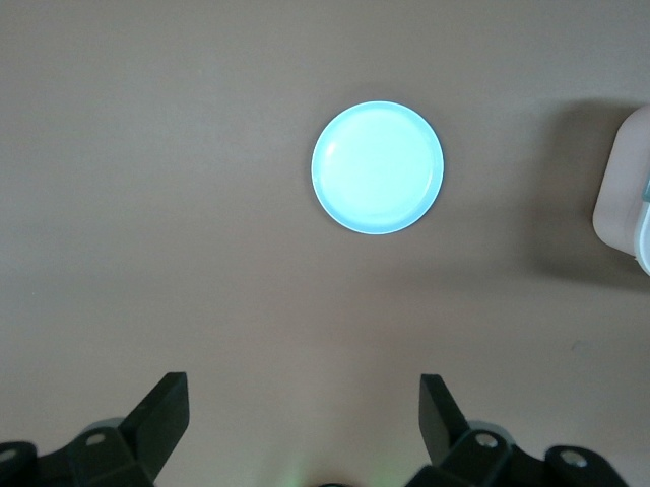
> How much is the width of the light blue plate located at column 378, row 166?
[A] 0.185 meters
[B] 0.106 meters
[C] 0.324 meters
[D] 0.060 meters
[A] 0.185 meters
